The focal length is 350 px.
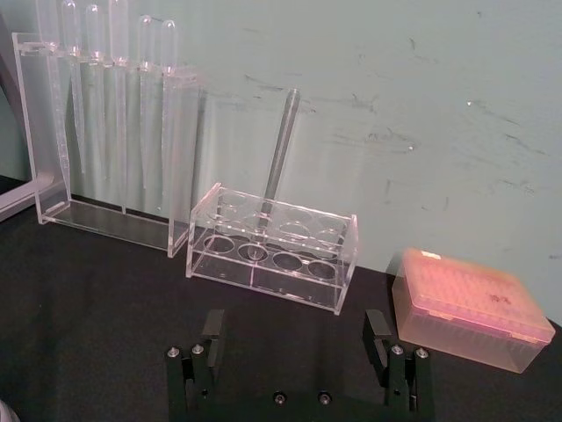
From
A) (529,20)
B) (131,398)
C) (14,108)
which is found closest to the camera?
(131,398)

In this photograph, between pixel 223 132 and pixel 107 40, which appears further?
pixel 223 132

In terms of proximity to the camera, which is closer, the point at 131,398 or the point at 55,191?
the point at 131,398

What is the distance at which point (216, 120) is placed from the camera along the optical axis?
37.0cm

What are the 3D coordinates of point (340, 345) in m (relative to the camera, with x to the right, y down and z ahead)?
(0.053, 0.116, 0.300)

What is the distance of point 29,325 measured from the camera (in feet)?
0.85

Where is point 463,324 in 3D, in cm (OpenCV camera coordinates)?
(15.9, 9.8, 29.6)

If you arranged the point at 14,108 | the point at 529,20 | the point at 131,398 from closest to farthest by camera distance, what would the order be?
the point at 131,398 → the point at 529,20 → the point at 14,108

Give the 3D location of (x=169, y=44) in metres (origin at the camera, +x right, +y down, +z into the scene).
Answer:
(-0.098, -0.151, 0.310)

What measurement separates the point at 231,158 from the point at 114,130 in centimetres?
13.7

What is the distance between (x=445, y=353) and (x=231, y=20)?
0.37 m

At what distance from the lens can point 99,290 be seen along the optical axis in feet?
0.99

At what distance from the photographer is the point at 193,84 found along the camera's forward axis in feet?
1.07

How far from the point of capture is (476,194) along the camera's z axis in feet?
1.16

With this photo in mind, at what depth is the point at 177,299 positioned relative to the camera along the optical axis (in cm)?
31.1

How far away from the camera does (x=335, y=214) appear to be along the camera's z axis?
39.1 cm

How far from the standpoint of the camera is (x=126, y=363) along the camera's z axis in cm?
24.6

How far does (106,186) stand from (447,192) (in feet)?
1.30

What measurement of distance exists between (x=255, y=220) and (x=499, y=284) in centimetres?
25.7

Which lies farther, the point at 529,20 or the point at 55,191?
the point at 55,191

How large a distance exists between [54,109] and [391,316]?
39.3cm

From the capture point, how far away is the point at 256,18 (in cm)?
31.9
